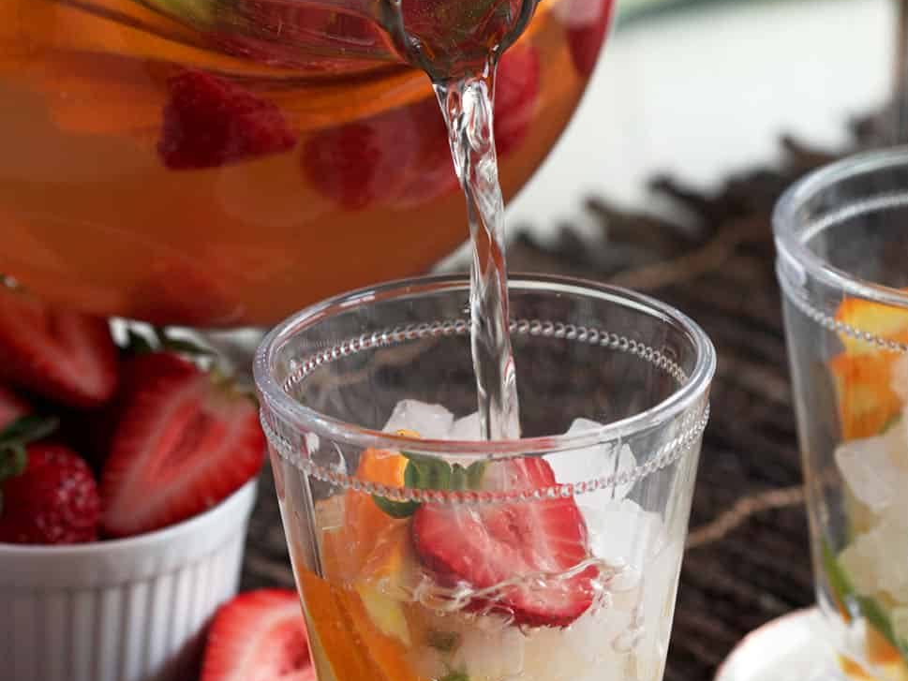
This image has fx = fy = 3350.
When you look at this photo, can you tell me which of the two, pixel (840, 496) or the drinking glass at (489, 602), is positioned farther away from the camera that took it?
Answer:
Pixel (840, 496)
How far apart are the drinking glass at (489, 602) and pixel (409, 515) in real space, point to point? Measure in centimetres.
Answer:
Approximately 2.2 cm
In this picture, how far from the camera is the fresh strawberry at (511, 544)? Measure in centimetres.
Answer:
Approximately 61.4 cm
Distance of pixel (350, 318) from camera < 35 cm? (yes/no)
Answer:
No
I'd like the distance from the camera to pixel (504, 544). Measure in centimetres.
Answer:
Approximately 61.4 cm
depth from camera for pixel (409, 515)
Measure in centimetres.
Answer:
Approximately 61.7 cm
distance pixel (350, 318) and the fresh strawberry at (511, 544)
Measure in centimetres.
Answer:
Approximately 7.6 cm
